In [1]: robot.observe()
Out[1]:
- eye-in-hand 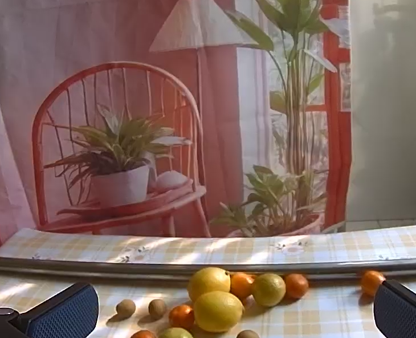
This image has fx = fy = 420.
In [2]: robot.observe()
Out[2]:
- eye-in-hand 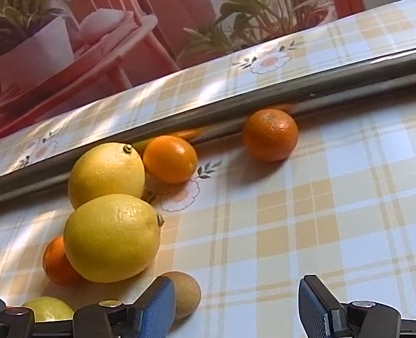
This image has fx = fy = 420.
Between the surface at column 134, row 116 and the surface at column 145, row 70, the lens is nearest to the surface at column 134, row 116.
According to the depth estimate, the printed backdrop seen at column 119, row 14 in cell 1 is 34.3 in from the camera.
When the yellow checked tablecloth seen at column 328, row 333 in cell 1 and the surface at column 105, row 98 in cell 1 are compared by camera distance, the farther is the surface at column 105, row 98 in cell 1.
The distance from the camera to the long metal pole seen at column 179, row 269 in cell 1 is 25.2 in.
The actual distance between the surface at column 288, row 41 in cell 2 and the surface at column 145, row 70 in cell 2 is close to 16.4 in.
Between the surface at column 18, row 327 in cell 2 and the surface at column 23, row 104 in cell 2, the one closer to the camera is the surface at column 18, row 327 in cell 2.
